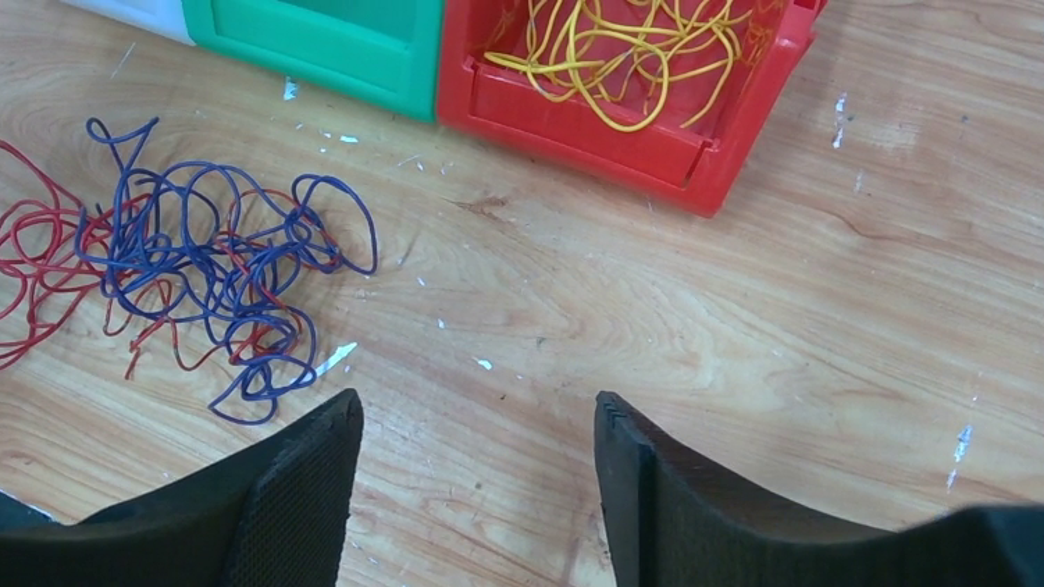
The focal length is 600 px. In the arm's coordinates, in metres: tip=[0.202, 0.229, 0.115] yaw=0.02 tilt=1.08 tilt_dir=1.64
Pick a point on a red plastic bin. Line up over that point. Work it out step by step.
Red plastic bin: pixel (679, 163)
Going straight down, the gripper lands at: (516, 428)
Offset right in the picture ≈ 0.065 m
Offset up in the picture ≈ 0.096 m
Picture right, in the arm's axes = (cos(yaw), sin(yaw)) = (cos(0.02), sin(0.02)) = (1.000, 0.020)
Picture up, in the arm's axes = (-sin(yaw), cos(yaw)) = (-0.020, 1.000)
Move = offset right * picture right + offset up * picture up = 0.065 * (1.000, 0.020) + 0.096 * (-0.020, 1.000) = (0.063, 0.097) m
Goal = tip + move = (0.202, 0.229) + (0.063, 0.097) = (0.265, 0.326) m
Length of the move = sqrt(0.063^2 + 0.097^2) = 0.116 m
Lined up before moving (within 0.02 m)? 0.116 >= 0.02, so no
